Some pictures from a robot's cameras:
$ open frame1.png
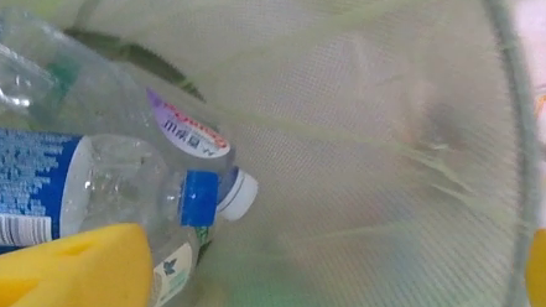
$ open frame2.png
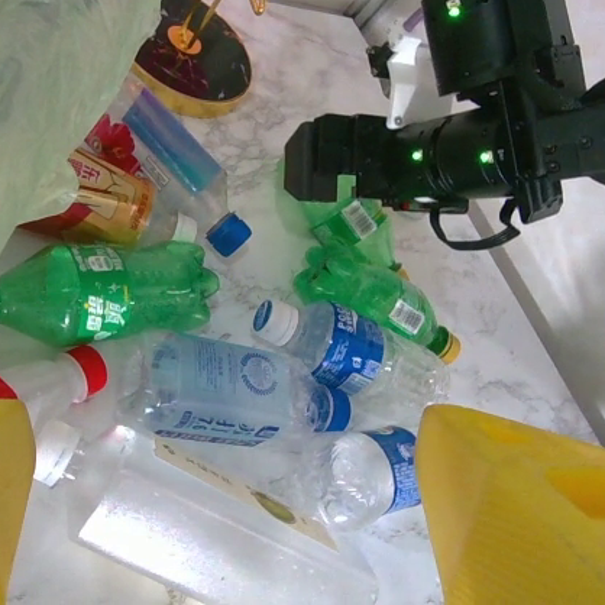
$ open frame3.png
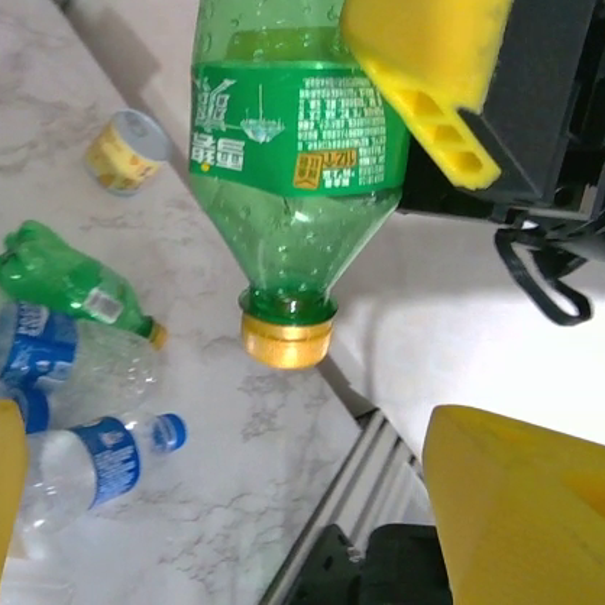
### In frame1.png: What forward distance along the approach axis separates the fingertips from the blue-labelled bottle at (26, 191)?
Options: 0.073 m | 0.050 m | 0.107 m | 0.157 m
0.107 m

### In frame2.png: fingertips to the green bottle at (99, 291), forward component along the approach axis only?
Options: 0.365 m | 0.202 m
0.202 m

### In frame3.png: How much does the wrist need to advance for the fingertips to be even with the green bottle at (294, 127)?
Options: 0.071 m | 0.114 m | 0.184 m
0.071 m

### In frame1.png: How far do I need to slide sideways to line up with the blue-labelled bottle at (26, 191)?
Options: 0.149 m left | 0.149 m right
0.149 m left

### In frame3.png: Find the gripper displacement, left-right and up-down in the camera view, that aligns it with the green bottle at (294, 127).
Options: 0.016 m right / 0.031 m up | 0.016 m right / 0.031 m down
0.016 m right / 0.031 m up

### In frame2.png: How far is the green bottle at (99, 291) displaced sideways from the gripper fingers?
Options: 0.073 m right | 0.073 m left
0.073 m left

